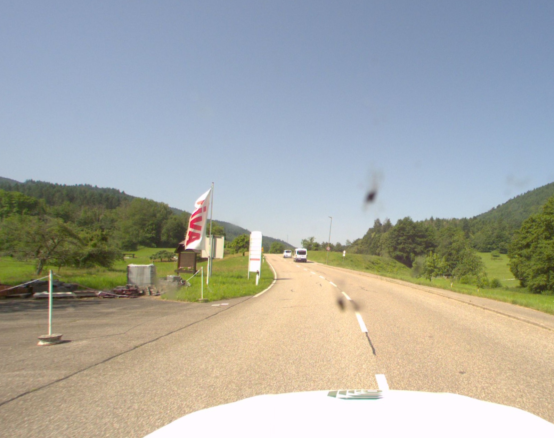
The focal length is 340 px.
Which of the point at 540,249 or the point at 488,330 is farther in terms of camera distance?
the point at 540,249

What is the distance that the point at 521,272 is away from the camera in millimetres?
51174

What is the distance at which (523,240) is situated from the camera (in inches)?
2132

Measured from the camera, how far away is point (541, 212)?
5223 centimetres

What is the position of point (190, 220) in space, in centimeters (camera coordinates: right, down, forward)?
(-422, 19, 1903)

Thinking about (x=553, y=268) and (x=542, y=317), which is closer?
(x=542, y=317)

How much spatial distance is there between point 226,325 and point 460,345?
5.39m

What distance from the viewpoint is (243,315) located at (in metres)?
9.89

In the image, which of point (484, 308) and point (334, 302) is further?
point (334, 302)

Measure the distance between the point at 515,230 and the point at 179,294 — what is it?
6459 centimetres

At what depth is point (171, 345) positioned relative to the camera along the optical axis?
654cm

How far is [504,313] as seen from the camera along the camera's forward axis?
7.88 m

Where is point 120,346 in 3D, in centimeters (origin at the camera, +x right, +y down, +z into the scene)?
(-275, 233, 667)

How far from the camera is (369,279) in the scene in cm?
2350

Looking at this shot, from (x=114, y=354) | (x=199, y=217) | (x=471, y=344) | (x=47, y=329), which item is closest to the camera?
(x=471, y=344)

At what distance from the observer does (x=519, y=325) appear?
6.49m

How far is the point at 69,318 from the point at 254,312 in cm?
473

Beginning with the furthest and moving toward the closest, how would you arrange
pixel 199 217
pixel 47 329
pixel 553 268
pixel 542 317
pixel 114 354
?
1. pixel 553 268
2. pixel 199 217
3. pixel 47 329
4. pixel 542 317
5. pixel 114 354

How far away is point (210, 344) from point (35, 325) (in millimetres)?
5077

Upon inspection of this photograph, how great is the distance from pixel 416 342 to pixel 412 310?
402 centimetres

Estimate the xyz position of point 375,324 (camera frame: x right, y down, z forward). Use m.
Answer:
(2.39, 2.51, 7.64)

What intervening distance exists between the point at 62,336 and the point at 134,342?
55.2 inches

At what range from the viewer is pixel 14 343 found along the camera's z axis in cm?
732
